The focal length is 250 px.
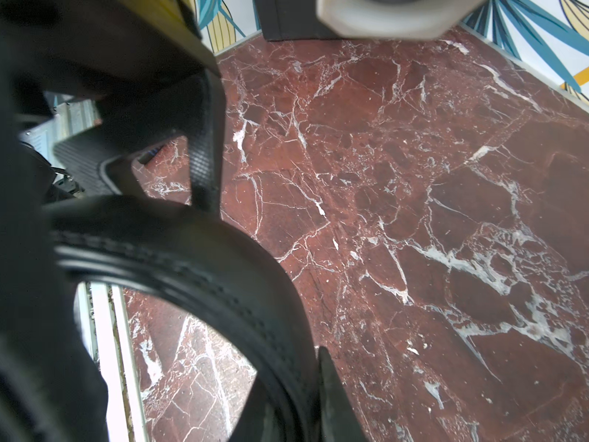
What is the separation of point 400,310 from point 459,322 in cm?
6.3

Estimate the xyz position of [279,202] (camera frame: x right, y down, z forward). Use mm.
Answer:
(-22, -27, 376)

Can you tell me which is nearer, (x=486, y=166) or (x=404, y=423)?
(x=404, y=423)

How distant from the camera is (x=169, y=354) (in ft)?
1.045

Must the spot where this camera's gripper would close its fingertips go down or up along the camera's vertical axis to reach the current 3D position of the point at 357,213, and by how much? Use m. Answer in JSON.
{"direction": "up", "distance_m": 0.059}

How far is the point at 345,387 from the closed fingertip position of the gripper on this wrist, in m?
0.225

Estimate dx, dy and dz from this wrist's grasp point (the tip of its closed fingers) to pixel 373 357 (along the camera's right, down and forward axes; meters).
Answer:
(0.089, 0.094, 0.187)

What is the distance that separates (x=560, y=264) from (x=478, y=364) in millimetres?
151

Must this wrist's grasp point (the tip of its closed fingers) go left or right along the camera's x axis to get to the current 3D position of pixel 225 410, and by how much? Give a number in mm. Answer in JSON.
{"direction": "left", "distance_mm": 79}

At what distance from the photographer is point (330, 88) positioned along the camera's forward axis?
44.8 centimetres

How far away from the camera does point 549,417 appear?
0.243 metres

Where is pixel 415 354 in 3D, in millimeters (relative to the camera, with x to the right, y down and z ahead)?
(135, 138, 278)

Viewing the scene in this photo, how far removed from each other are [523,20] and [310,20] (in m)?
0.354

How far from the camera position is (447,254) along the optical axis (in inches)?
12.29

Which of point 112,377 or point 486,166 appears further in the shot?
point 486,166

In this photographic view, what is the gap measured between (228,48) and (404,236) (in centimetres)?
52.6

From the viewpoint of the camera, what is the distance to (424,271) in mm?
309

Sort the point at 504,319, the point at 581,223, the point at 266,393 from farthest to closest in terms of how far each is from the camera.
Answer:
1. the point at 581,223
2. the point at 504,319
3. the point at 266,393

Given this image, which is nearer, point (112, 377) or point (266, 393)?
point (266, 393)

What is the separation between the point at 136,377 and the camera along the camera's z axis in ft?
1.030

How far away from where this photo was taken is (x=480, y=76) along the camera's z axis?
407mm

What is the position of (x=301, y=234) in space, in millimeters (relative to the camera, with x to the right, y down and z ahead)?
(10, 17, 352)

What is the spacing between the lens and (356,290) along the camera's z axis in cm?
31.3

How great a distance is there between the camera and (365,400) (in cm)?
27.0

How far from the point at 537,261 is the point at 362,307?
0.212 meters

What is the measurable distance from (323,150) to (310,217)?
11.2 cm

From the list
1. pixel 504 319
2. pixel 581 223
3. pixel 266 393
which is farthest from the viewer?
pixel 581 223
